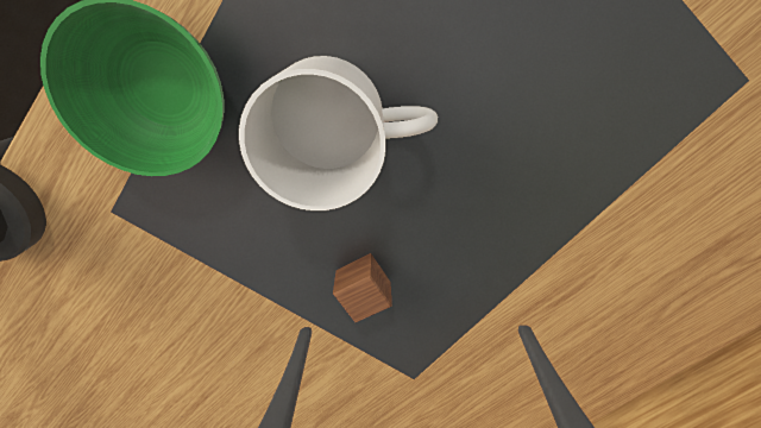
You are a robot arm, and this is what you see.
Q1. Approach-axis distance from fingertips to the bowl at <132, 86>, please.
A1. 0.185 m along the approach axis.

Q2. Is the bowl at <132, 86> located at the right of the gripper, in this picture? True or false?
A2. false

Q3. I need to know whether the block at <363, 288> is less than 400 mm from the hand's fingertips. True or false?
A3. true

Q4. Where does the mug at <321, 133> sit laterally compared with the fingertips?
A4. Approximately 0.062 m to the left.

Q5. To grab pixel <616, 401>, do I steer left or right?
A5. Pretty sure it's right.

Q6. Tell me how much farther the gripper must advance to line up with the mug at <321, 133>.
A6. Around 0.188 m to go.

